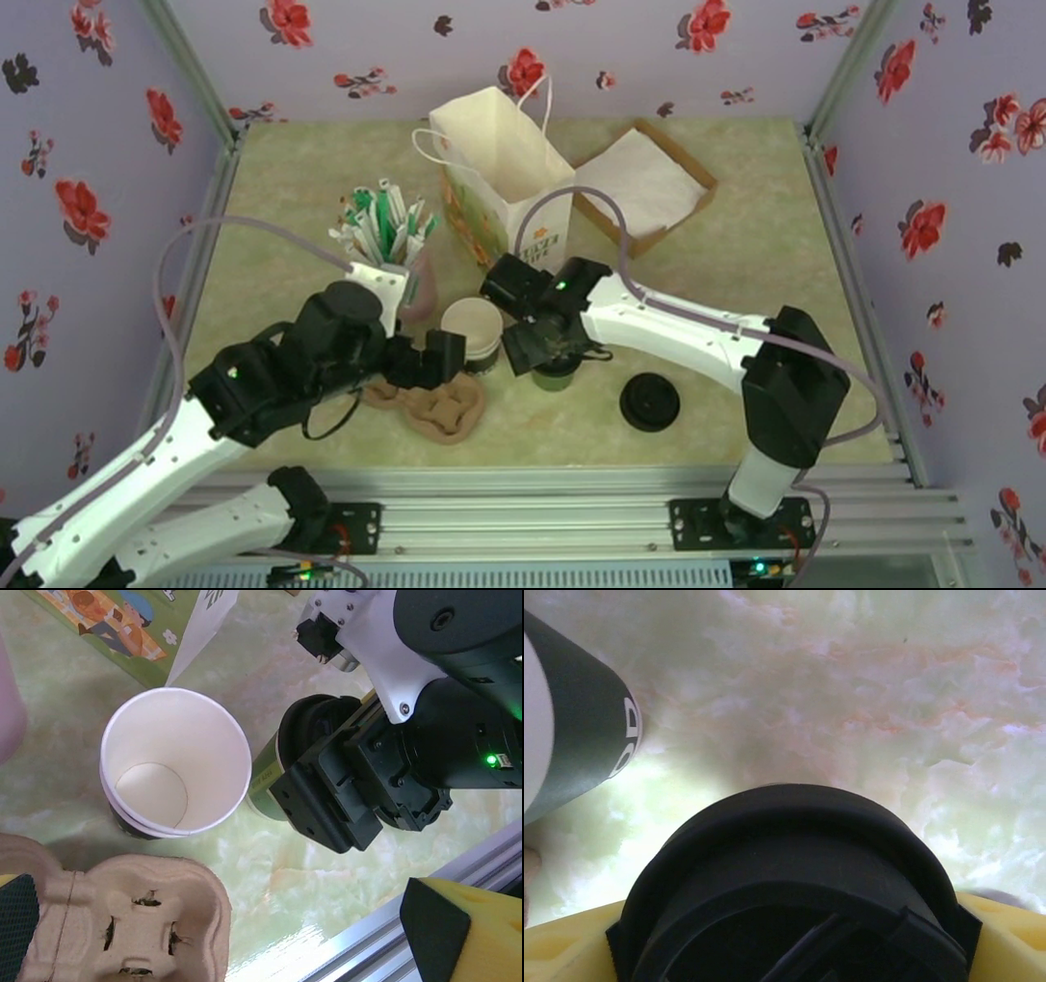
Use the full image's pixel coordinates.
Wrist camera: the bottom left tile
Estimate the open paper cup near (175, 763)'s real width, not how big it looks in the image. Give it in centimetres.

The estimated width of the open paper cup near (175, 763) is 8.8 cm.

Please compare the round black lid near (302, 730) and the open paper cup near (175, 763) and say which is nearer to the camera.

Comparing how far the round black lid near (302, 730) and the open paper cup near (175, 763) are from the camera, the nearer is the round black lid.

